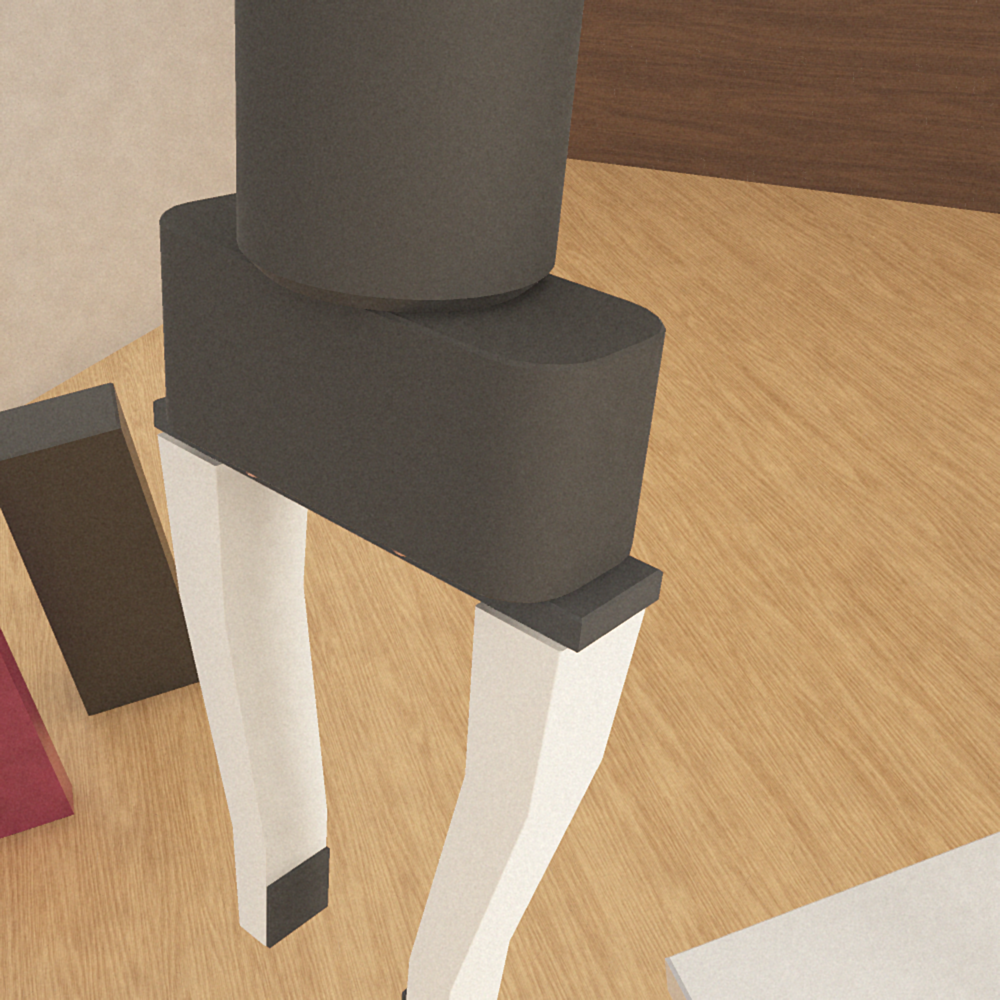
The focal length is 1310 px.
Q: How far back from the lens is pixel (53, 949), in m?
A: 1.515 m
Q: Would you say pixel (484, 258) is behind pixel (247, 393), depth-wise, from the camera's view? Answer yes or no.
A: no
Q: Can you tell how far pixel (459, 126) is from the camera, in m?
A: 0.169 m
